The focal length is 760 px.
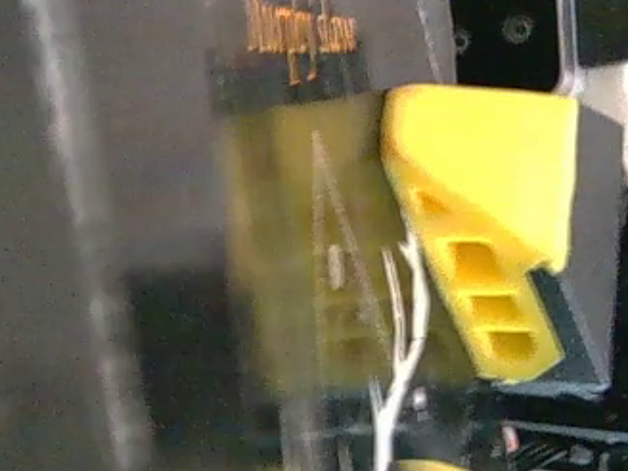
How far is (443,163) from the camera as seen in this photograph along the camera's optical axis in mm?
128

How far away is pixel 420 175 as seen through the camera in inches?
5.05

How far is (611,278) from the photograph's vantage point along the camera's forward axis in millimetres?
151

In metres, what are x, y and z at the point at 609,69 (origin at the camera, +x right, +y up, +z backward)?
(0.079, 0.045, -0.209)

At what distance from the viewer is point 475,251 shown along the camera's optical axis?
14.0 centimetres

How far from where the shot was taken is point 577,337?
0.141 meters

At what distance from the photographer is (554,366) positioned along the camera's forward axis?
0.149 m

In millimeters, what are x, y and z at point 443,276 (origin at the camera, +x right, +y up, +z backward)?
(24, -8, -142)

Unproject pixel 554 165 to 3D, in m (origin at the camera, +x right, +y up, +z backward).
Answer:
(0.041, 0.012, -0.133)

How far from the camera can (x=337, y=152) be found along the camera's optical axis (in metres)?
0.107

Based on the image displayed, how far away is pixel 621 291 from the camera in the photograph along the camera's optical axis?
0.583 feet

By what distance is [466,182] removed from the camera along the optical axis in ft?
0.422

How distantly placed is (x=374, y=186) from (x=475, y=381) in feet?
0.189
